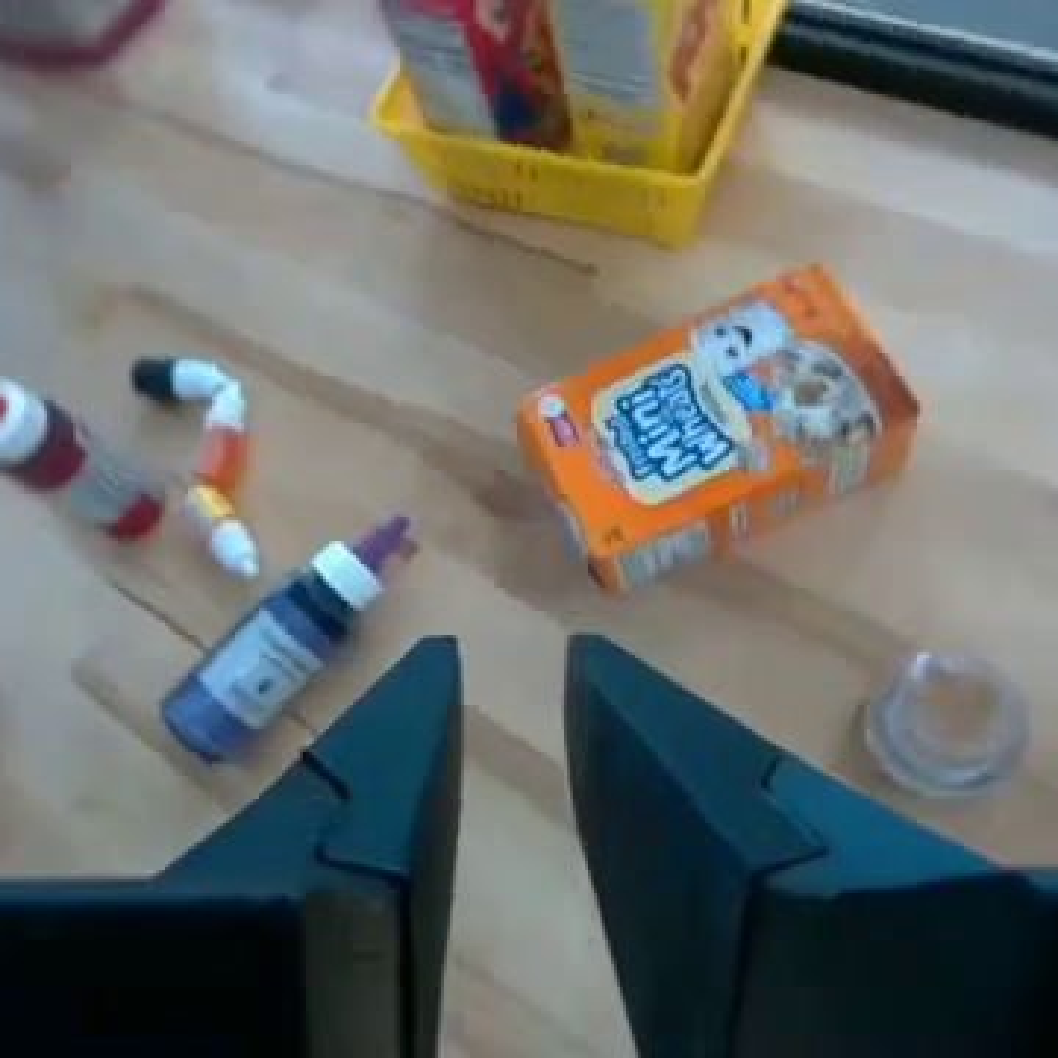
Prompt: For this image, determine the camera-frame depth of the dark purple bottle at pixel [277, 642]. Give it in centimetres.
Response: 36.1

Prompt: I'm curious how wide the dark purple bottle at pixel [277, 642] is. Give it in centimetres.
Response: 3.5

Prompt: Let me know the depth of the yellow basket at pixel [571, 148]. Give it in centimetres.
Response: 40.8

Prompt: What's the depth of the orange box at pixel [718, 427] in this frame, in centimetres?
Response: 33.2

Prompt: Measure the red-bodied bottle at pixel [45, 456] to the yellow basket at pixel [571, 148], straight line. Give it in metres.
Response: 0.252

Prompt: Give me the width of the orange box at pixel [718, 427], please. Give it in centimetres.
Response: 8.0

